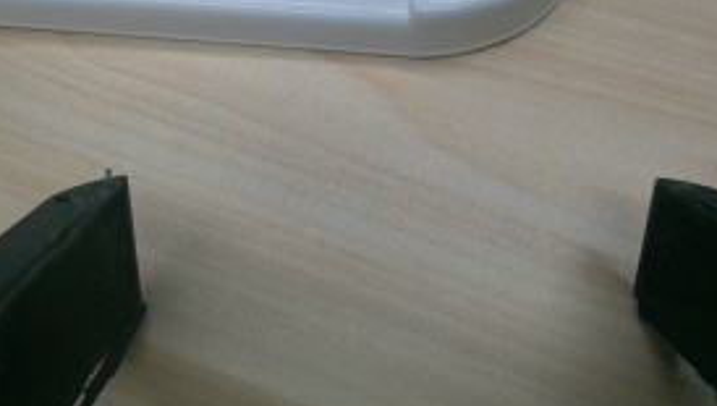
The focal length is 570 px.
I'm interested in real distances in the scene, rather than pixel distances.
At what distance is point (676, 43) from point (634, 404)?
0.260 feet

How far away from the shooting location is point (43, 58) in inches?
4.74

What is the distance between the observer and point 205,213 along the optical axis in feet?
0.351

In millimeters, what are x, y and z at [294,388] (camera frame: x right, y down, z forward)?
(-11, 30, 95)

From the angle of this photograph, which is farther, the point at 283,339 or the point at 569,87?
the point at 569,87

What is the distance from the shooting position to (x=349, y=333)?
0.099 metres

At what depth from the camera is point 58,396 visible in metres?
0.066

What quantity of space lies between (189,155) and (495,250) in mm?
62

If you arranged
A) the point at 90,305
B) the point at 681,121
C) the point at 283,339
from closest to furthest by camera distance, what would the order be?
the point at 90,305 → the point at 283,339 → the point at 681,121

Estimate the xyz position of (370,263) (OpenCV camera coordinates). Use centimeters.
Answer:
(0.2, 1.1, 10.4)

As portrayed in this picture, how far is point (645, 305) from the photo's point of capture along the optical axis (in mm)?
98

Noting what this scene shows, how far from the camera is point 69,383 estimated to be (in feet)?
0.223

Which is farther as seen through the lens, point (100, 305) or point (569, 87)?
point (569, 87)

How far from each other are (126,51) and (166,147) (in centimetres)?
2.8

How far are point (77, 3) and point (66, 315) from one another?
0.259 feet

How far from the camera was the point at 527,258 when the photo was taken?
0.105m

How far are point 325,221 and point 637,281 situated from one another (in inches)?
2.15

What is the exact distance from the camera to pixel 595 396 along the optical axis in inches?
3.78

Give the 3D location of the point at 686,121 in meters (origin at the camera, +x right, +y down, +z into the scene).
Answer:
(0.067, -0.017, 0.119)

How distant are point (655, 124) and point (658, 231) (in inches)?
1.72

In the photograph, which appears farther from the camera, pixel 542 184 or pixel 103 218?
pixel 542 184

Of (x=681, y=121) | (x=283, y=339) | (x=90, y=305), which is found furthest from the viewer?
(x=681, y=121)

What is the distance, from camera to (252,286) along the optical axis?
10.1 cm
